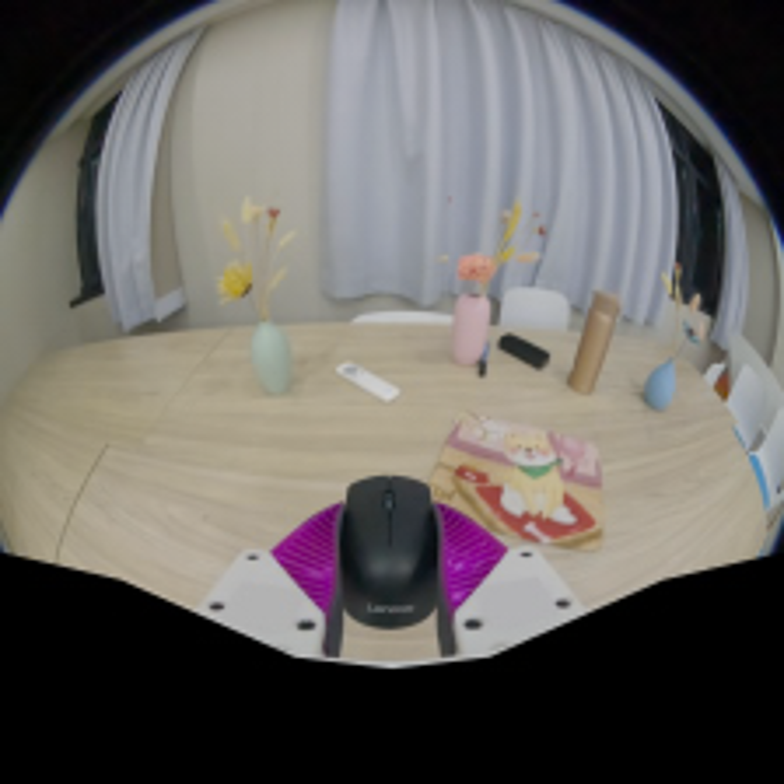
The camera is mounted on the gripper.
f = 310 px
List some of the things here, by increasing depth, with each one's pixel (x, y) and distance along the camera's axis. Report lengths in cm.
- dog print mouse pad: [537, 484], 37.7 cm
- yellow flower: [236, 281], 39.6 cm
- brown bottle: [603, 313], 45.5 cm
- green vase: [271, 351], 47.0 cm
- pink vase: [470, 334], 57.8 cm
- white remote control: [351, 372], 58.3 cm
- white chair: [530, 306], 111.3 cm

